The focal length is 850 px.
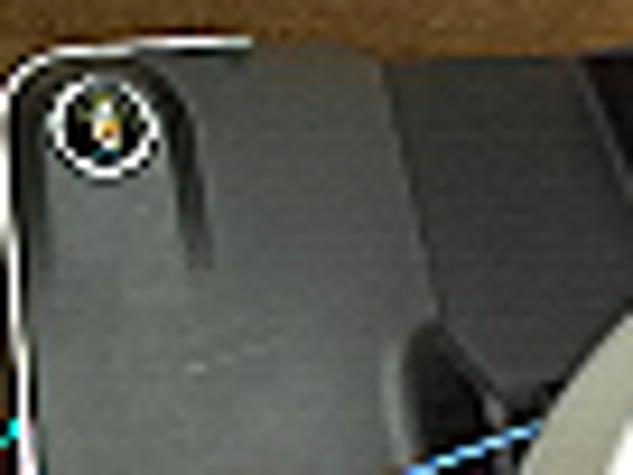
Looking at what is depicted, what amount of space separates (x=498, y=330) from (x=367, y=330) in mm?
100

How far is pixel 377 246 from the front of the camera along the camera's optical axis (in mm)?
485

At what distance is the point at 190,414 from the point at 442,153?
25.6 cm

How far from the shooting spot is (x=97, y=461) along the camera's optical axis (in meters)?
0.409

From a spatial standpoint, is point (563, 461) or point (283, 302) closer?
point (563, 461)

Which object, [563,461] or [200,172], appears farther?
[200,172]

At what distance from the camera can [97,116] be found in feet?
1.521

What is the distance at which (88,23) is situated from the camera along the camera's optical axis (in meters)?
0.664

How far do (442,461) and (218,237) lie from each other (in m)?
0.168

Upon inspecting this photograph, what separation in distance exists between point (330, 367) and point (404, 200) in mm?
114

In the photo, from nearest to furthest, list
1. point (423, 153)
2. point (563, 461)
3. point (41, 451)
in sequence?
point (563, 461) < point (41, 451) < point (423, 153)

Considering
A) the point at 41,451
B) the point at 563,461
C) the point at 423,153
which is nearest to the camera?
the point at 563,461

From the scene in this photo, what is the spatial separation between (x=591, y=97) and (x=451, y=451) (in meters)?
0.317

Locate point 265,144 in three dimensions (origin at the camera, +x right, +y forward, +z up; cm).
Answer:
(-2.9, 49.4, 5.4)

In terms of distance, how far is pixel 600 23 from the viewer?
2.540 ft

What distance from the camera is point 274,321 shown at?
454 mm

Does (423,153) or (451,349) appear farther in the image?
(423,153)

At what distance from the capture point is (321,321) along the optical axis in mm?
460

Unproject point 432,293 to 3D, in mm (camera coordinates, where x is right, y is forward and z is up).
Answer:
(67, 481, -32)

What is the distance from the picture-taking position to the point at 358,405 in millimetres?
446

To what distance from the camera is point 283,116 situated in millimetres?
504

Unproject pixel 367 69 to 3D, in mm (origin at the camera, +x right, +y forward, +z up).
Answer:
(32, 533, 105)

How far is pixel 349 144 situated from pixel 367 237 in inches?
2.39
